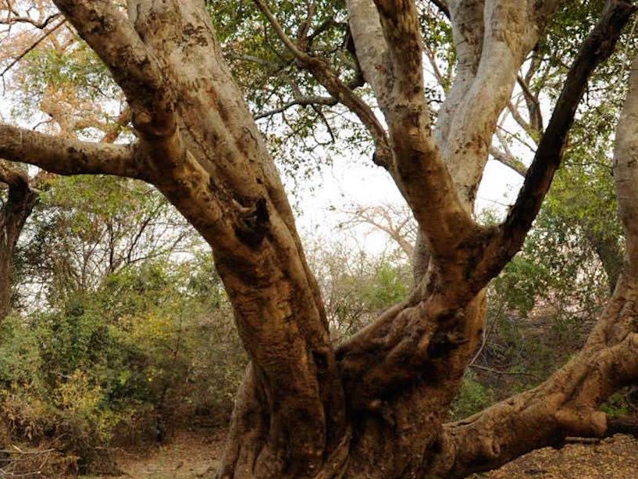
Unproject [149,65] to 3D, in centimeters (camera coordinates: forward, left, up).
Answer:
(312, 69, 71)

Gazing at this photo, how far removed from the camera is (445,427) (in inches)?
227

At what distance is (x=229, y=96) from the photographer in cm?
461

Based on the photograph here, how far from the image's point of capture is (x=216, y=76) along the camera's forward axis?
15.1 feet

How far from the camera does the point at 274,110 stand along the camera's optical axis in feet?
29.8

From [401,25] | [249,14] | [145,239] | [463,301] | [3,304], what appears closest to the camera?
[401,25]

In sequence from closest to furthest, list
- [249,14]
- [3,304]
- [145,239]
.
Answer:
1. [249,14]
2. [3,304]
3. [145,239]

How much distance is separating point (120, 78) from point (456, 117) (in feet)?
9.12

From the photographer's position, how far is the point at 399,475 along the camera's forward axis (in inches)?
221

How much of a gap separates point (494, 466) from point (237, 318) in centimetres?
230

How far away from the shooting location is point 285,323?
4711 millimetres

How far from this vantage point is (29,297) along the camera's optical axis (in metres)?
15.1

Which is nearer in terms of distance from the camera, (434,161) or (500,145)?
(434,161)

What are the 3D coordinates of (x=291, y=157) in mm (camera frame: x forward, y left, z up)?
(10275, 375, 1066)

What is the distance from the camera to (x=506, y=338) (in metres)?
13.4

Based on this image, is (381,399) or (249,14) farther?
(249,14)

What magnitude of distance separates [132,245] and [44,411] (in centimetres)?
520

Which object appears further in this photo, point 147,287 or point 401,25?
point 147,287

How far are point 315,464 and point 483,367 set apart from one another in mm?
7990

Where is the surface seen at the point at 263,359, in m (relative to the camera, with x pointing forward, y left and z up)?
(4.88, 0.35, -0.71)

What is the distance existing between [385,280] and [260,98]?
222 inches

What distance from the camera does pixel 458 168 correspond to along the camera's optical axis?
17.1ft

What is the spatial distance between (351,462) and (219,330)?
308 inches
